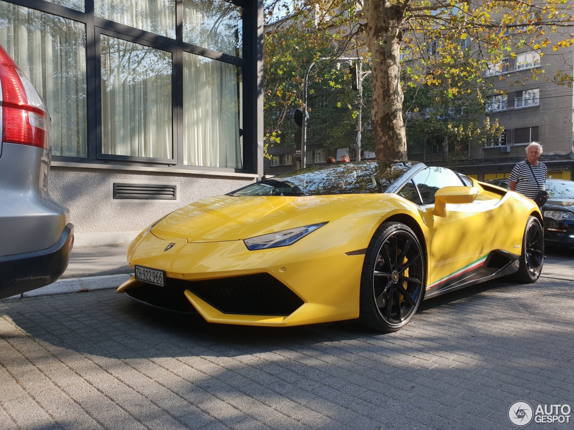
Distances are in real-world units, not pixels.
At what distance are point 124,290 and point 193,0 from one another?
718cm

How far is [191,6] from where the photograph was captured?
29.3 feet

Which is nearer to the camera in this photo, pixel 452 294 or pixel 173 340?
pixel 173 340

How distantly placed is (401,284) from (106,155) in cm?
578

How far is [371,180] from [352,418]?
2.17 meters

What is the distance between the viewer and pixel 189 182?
28.0ft

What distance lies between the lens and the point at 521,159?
31641 mm

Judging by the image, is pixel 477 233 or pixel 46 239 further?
pixel 477 233

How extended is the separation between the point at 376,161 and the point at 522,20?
1079 cm

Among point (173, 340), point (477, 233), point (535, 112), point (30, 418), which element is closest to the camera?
point (30, 418)

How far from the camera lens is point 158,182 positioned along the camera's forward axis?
8.11 meters

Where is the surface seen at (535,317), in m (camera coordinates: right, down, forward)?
(1.98, 0.82, 3.86)

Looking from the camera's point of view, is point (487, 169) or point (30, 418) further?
point (487, 169)

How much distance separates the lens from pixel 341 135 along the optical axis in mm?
34906

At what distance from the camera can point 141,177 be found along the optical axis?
7852mm

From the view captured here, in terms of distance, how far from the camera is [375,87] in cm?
964

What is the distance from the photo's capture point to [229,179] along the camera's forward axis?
30.3ft

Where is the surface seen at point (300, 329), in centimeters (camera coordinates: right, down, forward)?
(9, 79, 331)

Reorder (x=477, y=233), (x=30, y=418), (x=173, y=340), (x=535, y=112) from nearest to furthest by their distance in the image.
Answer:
(x=30, y=418), (x=173, y=340), (x=477, y=233), (x=535, y=112)

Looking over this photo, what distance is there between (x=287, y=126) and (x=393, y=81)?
93.8 ft

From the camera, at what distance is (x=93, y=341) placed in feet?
9.71

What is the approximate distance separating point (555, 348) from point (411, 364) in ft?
3.55

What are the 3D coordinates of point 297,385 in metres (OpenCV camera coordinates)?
(0.05, 0.84, 2.38)
